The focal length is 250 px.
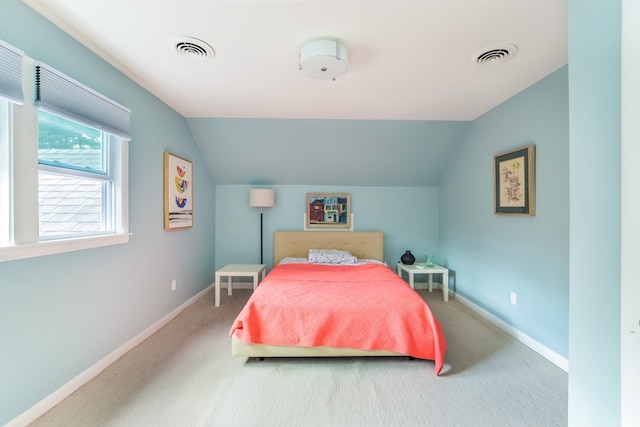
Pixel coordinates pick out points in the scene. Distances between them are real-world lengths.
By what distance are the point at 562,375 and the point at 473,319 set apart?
943 mm

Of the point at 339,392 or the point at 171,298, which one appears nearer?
the point at 339,392

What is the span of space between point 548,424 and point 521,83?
250 cm

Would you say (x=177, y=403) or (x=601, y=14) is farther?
(x=177, y=403)

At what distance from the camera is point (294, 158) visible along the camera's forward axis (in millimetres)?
3572

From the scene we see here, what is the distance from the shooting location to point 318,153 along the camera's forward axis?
11.5 ft

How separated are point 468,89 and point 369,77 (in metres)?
0.98

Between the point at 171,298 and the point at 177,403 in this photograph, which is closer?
the point at 177,403

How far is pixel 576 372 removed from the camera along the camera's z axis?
91cm

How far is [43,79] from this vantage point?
1.43 metres

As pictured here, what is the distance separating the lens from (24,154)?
136 centimetres

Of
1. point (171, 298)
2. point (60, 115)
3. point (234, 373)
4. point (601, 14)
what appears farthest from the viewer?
point (171, 298)

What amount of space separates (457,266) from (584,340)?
2.76 metres

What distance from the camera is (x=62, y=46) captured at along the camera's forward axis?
1.58 metres

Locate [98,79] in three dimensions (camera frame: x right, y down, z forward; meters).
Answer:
(-1.63, -0.99, 1.84)

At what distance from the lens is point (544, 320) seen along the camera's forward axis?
2098mm

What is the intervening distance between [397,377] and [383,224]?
247 centimetres

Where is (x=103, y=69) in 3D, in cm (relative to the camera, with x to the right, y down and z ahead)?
(-163, -108, 187)

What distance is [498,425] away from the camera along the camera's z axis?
4.66ft

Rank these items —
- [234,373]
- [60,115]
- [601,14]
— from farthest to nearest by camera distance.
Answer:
1. [234,373]
2. [60,115]
3. [601,14]

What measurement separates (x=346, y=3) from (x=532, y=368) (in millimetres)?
2822

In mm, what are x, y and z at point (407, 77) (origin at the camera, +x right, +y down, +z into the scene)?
(726, -1129, 2068)

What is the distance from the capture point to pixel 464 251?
330 centimetres
